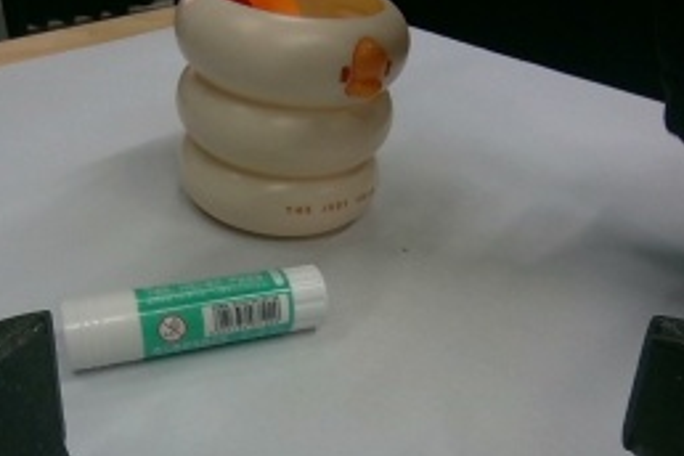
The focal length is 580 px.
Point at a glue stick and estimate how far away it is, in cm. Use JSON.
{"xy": [147, 322], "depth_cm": 19.8}
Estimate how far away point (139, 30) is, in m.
0.547
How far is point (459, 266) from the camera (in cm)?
28.1
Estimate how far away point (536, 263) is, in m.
0.290
